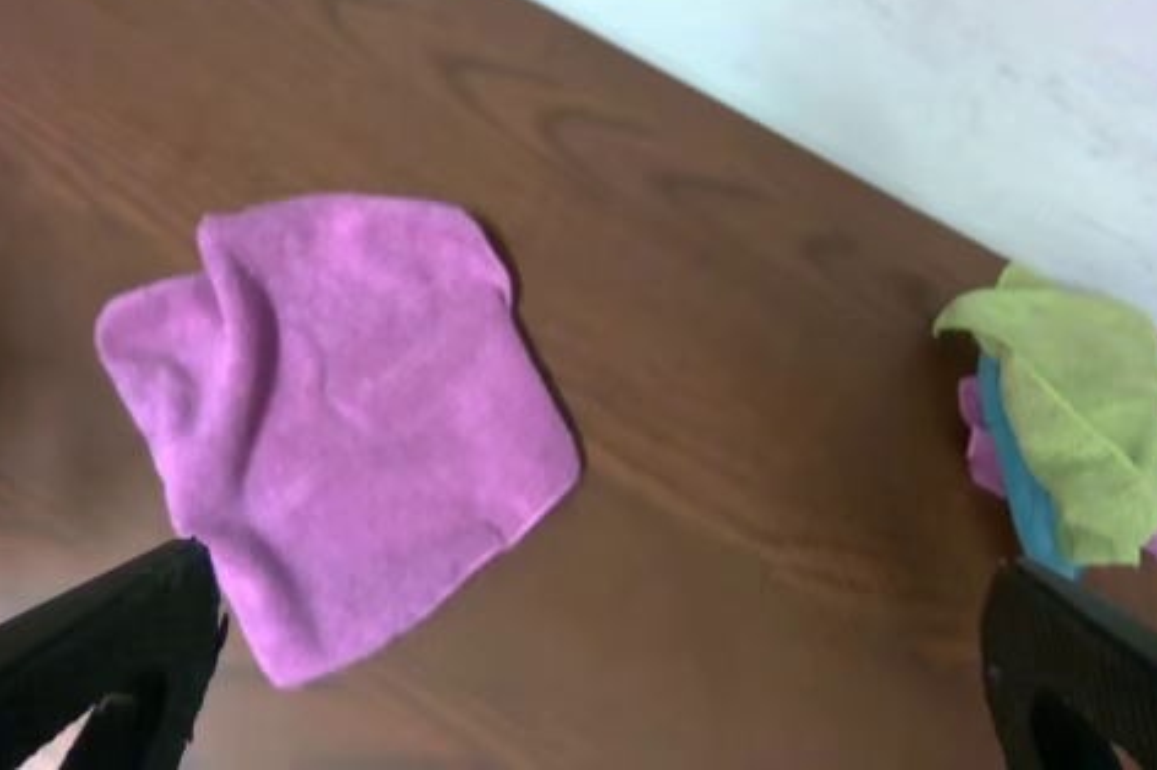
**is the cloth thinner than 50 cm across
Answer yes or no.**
yes

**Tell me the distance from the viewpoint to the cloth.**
approx. 51.4 cm

